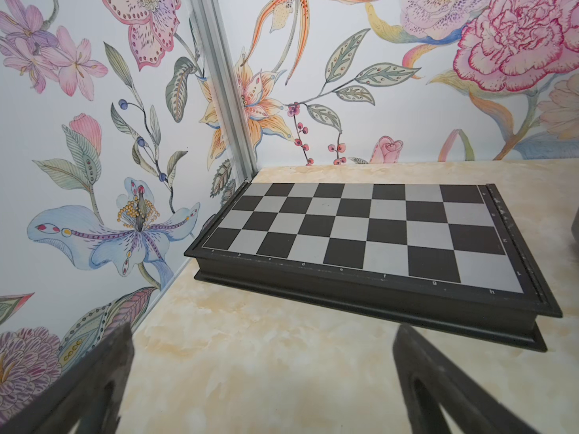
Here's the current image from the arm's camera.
Q1. Along the line the hand is pointing, how far ahead of the fingertips does the chessboard at pixel (362,231) lie (metres)?
A1. About 0.166 meters

Q2. Which side of the fingers is the chessboard at pixel (362,231) on, and how far over (metres)?
A2. Right 0.100 meters

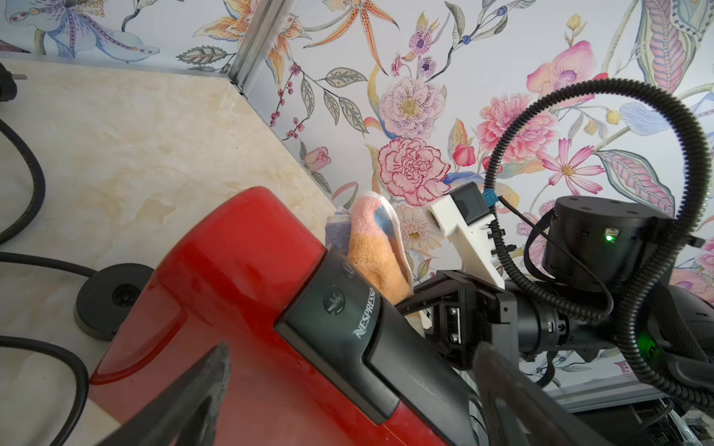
Q3. Along the line the hand is pointing, how far ahead of the fingertips does the machine at pixel (239,277) lie (metres)?
A3. About 0.029 meters

Q4. Which side of the fingers is the machine at pixel (239,277) on, and how far over (metres)?
A4. Left 0.053 meters

